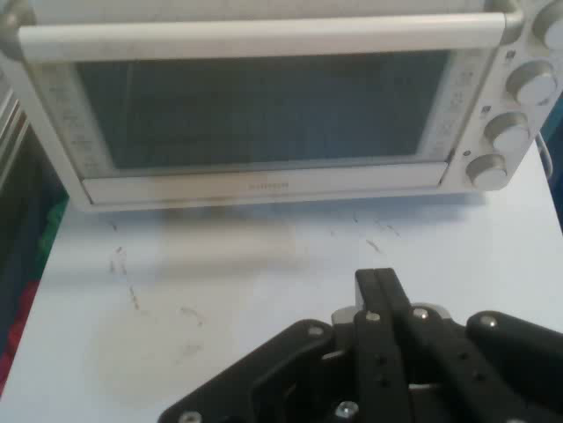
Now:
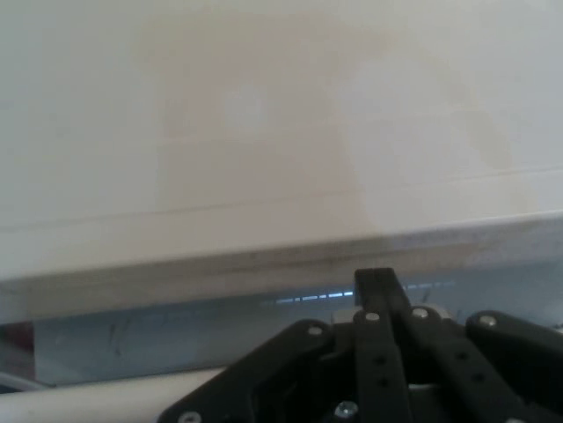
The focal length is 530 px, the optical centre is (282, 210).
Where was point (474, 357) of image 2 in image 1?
on the gripper
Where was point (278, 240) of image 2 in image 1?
out of view
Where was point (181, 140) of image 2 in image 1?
out of view
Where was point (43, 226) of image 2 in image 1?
out of view
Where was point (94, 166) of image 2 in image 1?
out of view
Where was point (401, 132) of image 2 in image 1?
out of view
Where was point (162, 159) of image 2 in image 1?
out of view
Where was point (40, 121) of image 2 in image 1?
out of view
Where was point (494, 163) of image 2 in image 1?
out of view
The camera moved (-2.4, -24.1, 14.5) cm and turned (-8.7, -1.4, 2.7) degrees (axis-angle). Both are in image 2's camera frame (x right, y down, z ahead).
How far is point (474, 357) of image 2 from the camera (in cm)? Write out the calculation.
Match in image 1: it moves with the camera, so can't triangulate
Depth ≈ 11.1 cm
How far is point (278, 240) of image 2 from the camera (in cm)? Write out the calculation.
Match in image 1: out of view, so can't triangulate
Depth ≈ 20.4 cm
